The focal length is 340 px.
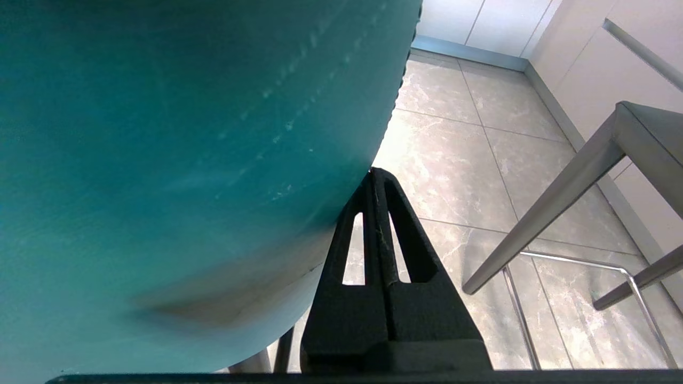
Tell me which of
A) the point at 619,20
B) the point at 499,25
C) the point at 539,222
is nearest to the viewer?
the point at 539,222

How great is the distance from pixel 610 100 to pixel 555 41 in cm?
61.7

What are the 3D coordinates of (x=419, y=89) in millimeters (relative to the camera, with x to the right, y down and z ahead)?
(377, -502, 1678)

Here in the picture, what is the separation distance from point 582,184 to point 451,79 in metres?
1.331

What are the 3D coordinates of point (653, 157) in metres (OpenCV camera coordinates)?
(0.440, -0.050, 0.482)

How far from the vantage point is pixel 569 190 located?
0.645 metres

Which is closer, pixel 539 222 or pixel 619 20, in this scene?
pixel 539 222

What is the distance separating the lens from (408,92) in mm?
1633

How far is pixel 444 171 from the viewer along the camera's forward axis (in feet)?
4.211

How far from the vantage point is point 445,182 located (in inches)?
48.82

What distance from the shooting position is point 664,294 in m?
1.067

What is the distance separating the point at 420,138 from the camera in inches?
55.02

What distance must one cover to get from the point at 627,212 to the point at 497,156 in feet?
1.614

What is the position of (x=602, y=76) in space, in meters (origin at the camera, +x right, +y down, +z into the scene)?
(1.103, -0.493, 1.448)

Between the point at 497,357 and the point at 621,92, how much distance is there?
1181mm

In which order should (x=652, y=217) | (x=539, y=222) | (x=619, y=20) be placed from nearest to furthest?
(x=539, y=222), (x=652, y=217), (x=619, y=20)

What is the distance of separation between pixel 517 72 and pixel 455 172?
1136 mm

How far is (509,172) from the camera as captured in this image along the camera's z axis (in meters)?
1.355

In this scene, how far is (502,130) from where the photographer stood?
1.558 meters

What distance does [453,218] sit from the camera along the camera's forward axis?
3.677ft

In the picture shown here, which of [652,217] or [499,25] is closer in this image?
[652,217]

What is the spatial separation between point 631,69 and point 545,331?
3.584 feet

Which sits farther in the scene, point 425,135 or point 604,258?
point 425,135
